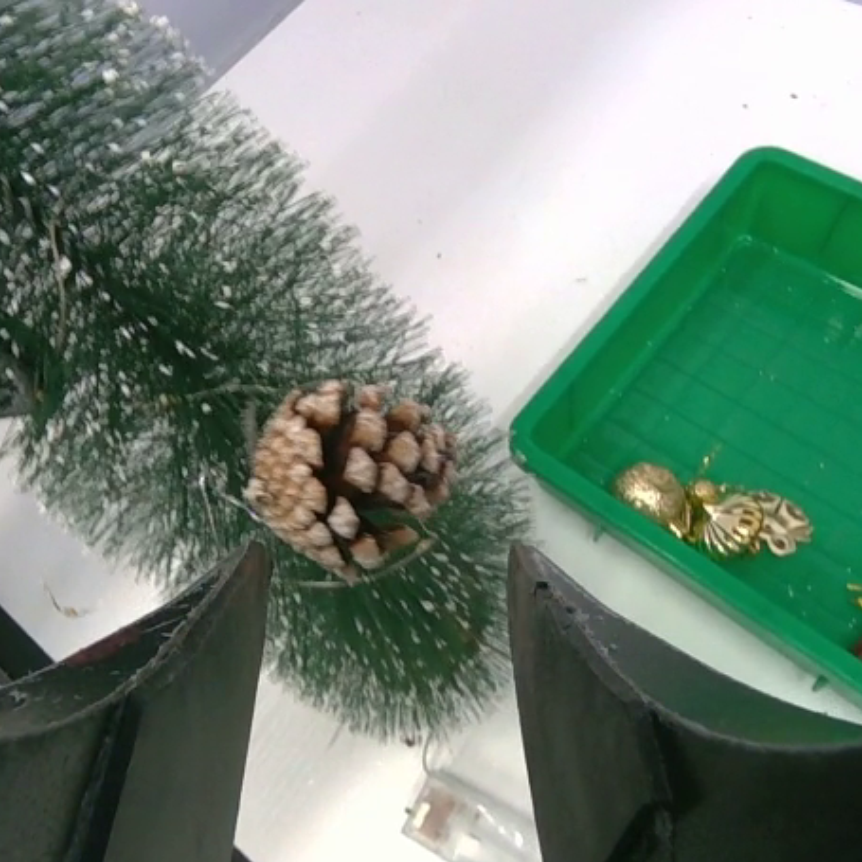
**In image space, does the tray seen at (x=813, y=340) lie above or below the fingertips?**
above

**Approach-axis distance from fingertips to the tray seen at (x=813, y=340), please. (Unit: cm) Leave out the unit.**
25.4

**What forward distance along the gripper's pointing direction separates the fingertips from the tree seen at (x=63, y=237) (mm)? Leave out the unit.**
44

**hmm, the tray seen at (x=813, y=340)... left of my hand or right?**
right

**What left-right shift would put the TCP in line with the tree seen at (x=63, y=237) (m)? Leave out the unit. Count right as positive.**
-0.063

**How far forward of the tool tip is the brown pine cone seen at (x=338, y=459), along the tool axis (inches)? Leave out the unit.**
0.8

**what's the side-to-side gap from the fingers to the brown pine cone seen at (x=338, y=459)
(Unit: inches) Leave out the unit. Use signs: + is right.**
-0.4

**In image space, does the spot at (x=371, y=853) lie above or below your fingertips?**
below

